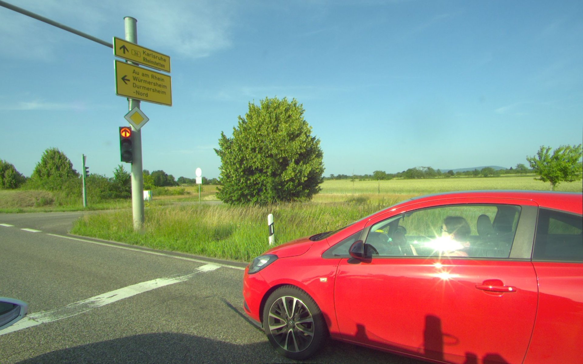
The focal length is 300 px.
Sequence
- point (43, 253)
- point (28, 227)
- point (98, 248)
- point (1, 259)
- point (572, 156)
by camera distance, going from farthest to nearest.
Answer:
point (572, 156)
point (28, 227)
point (98, 248)
point (43, 253)
point (1, 259)

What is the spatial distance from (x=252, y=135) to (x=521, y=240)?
51.2 ft

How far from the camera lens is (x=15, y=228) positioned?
11.9 metres

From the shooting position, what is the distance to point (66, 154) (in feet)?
128

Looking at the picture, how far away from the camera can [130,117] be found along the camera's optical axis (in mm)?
10069

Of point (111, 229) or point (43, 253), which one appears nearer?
point (43, 253)

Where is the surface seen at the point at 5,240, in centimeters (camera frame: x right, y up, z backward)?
(-856, -153, -890)

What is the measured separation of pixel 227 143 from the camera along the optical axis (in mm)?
18474

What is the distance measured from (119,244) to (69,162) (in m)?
39.3

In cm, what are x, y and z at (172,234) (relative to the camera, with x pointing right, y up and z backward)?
(-356, -134, -890)

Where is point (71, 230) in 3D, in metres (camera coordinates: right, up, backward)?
(-8.15, -1.53, -11.01)

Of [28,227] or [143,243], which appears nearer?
[143,243]

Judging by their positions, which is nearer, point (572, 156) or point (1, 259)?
point (1, 259)

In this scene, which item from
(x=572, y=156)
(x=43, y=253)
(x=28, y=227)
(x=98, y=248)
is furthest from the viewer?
(x=572, y=156)

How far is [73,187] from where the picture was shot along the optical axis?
27698 millimetres

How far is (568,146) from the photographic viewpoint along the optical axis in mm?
20455

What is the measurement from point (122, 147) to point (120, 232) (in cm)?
268

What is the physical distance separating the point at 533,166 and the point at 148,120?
25.1 m

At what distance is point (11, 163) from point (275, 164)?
52.5 m

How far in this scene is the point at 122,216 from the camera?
12160mm

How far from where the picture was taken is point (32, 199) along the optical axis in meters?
25.5

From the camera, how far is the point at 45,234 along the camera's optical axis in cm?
1025

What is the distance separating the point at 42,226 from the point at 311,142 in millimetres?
14163
